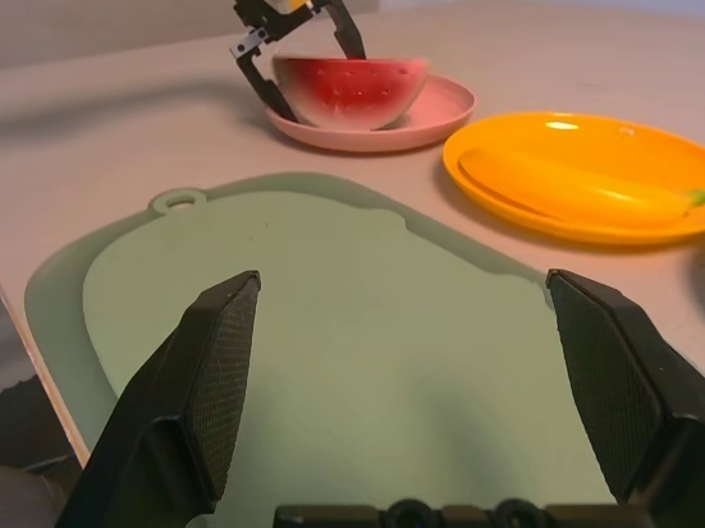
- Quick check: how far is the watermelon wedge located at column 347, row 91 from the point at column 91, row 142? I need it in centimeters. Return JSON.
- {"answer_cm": 21.6}
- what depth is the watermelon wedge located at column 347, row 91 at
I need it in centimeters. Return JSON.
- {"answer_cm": 38.9}
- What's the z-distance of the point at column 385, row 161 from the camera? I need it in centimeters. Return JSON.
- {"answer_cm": 38.7}
